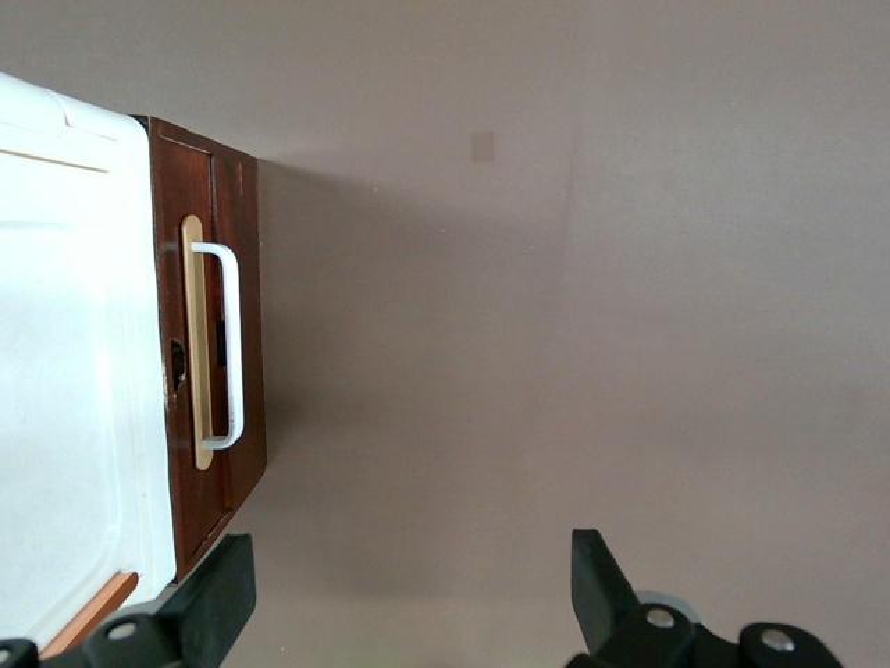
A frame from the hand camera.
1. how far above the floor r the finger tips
43.0 cm
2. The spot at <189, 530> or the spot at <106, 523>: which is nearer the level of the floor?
the spot at <189, 530>
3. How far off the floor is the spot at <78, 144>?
27.4 cm
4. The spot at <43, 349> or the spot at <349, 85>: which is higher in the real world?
the spot at <43, 349>
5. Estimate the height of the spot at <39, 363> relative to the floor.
31.9 cm
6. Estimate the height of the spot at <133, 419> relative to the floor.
24.6 cm
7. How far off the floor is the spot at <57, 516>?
32.0 cm
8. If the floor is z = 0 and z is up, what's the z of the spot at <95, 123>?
25.6 cm
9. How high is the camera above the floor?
57.9 cm
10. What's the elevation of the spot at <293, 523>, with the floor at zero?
0.0 cm
